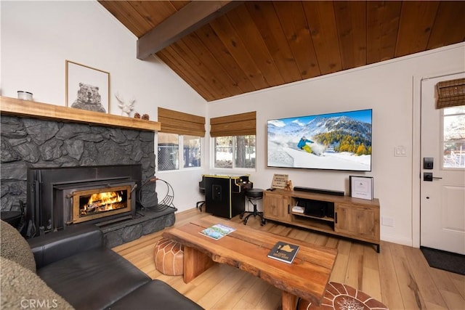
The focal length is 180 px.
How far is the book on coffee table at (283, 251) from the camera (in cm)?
131.5
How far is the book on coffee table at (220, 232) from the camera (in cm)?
168.0
